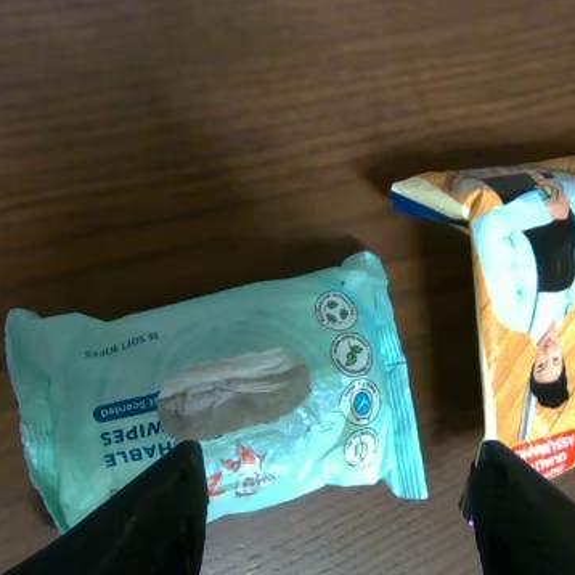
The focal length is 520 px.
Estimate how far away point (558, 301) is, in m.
0.167
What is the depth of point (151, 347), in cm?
14.8
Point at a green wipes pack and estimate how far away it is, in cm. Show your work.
Location: (257, 368)
Opposite edges: (23, 437), (406, 373)
Size in pixels = √((406 - 23)² + (437 - 373)²) = 388 px
True size ≈ 11.3 cm
Depth = focal length · true size / size in pixels = 520 · 11.3 / 388 = 15.1 cm
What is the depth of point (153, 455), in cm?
14.1
